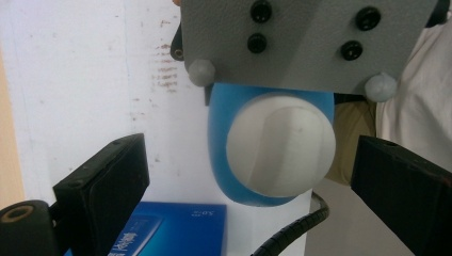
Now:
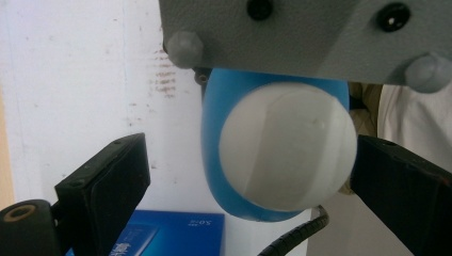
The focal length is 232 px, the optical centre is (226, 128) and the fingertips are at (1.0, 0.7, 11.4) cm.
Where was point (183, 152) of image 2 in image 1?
[186, 145]
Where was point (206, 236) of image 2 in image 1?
[208, 227]
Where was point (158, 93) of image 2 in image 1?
[160, 88]
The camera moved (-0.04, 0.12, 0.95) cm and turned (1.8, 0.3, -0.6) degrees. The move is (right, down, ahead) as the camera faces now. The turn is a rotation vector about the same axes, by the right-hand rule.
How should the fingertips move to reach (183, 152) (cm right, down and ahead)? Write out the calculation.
In image 1: (186, 145)
Lens distortion: small
Corrected for the turn = (186, 145) rotated by (-1.8, -0.3, 0.6) degrees = (184, 152)
Parallax in x = 184 - 183 = 1 px, too small to triangulate
Estimated depth ≈ 36.3 cm
Right of the camera = (x - centre x) * depth / focal length = (183 - 226) * 36.3 / 232 = -6.7 cm
Down from the camera = (y - centre y) * depth / focal length = (152 - 128) * 36.3 / 232 = 3.8 cm
From the fingertips = (right, down, depth) - fingertips = (-6.7, 3.8, 36.3) - (1.0, 0.7, 11.4) = (-7.7, 3.1, 24.9) cm
Between the fingers? no
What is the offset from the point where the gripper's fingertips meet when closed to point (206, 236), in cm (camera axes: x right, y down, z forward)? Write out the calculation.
In image 1: (208, 227)
Lens distortion: small
Corrected for the turn = (208, 227) rotated by (-1.8, -0.3, 0.6) degrees = (205, 236)
Parallax in x = 205 - 206 = -1 px, too small to triangulate
Estimated depth ≈ 31.9 cm
Right of the camera = (x - centre x) * depth / focal length = (206 - 226) * 31.9 / 232 = -2.8 cm
Down from the camera = (y - centre y) * depth / focal length = (236 - 128) * 31.9 / 232 = 14.8 cm
From the fingertips = (right, down, depth) - fingertips = (-2.8, 14.8, 31.9) - (1.0, 0.7, 11.4) = (-3.8, 14.1, 20.5) cm
Between the fingers? no
